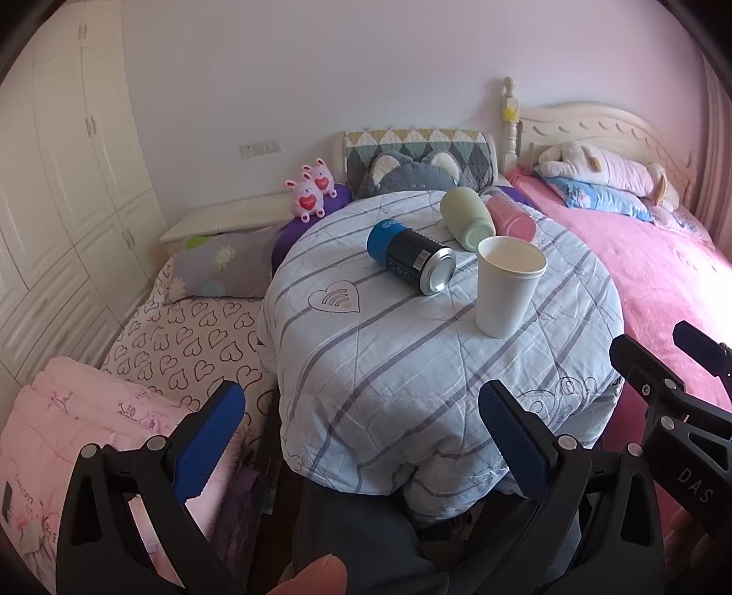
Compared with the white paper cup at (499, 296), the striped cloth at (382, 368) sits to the left in the photo.
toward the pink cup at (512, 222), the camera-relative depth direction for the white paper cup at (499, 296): farther
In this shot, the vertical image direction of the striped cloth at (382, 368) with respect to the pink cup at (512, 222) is down.
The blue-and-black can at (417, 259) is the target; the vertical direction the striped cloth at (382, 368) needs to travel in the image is up.
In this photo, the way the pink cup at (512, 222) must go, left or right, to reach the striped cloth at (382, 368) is left.
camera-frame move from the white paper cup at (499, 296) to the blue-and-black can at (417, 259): 3 in to the left, 2 in up and 3 in forward
